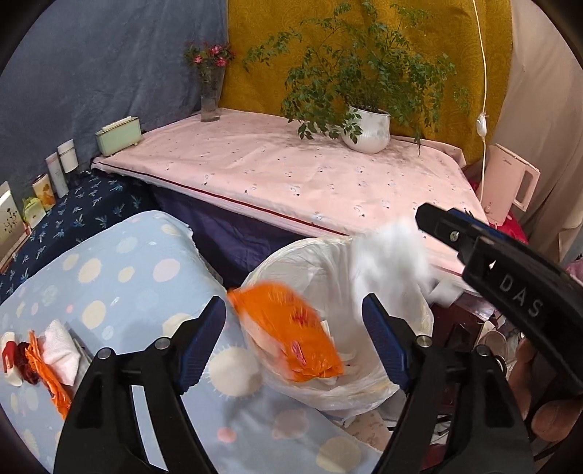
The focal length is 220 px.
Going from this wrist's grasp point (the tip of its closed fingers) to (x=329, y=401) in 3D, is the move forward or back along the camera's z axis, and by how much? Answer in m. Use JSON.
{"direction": "forward", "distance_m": 0.042}

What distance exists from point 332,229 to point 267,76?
887 mm

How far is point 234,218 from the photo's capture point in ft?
2.197

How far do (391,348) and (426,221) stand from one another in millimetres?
83

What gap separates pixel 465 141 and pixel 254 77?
967 millimetres

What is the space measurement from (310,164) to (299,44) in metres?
0.615

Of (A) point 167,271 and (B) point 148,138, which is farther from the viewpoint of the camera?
(B) point 148,138

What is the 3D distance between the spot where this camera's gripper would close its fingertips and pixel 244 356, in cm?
14.6

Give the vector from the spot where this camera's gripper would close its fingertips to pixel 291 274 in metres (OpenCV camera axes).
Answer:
(-0.002, 0.027, 0.237)

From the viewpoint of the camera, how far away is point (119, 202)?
0.590m

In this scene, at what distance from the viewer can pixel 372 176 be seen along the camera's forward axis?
513mm

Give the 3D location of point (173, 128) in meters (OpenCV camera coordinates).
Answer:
(-0.545, -0.494, 0.837)

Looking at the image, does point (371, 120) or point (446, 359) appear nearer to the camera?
point (446, 359)

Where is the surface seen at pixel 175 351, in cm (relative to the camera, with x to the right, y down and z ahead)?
(-4.5, 4.4, 6.9)

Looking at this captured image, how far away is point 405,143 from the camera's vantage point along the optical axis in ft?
2.525

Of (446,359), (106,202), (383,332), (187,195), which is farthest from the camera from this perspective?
(106,202)

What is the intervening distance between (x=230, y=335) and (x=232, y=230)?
507mm

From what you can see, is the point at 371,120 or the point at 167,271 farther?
the point at 371,120

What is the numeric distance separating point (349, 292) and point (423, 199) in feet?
0.919

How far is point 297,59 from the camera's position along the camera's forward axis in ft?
2.353

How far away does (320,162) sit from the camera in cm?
55.4

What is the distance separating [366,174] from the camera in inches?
20.58

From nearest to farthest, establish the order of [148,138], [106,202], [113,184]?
[106,202], [113,184], [148,138]

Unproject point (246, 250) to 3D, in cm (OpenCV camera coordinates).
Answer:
(-15.6, 4.6, 75.0)

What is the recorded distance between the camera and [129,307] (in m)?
0.249

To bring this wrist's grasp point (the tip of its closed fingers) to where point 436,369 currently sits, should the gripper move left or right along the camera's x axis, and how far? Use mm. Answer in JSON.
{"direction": "right", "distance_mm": 50}

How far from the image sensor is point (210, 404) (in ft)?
0.576
